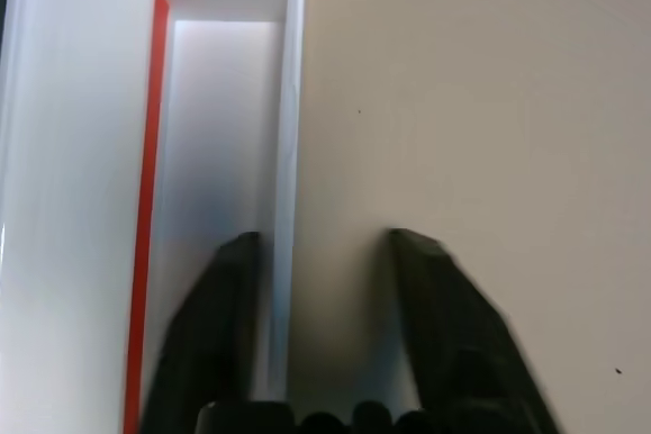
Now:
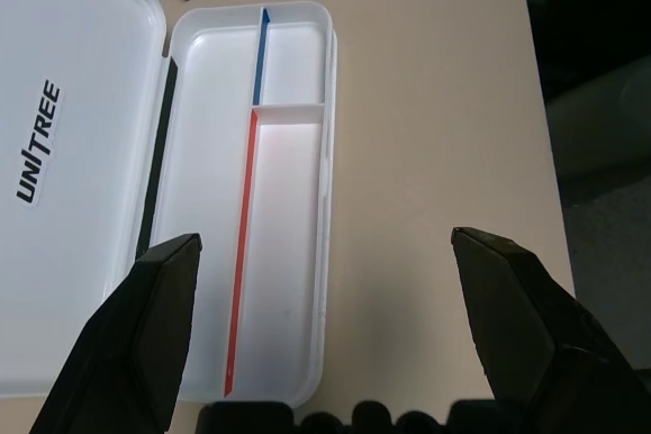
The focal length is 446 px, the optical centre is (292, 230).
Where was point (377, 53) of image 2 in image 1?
out of view
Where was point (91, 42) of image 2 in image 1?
out of view
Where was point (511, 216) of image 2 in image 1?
out of view
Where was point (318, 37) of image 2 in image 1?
out of view
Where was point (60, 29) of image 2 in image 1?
out of view
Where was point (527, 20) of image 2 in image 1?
out of view
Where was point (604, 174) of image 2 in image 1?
out of view
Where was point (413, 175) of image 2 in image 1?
out of view
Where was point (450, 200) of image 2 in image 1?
out of view
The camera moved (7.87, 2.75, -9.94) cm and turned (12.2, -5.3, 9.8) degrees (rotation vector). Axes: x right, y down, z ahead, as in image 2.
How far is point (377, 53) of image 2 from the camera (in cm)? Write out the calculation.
In image 1: out of view, so can't triangulate
Depth: about 23.0 cm
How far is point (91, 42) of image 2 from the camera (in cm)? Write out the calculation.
In image 1: out of view, so can't triangulate
Depth: about 19.8 cm
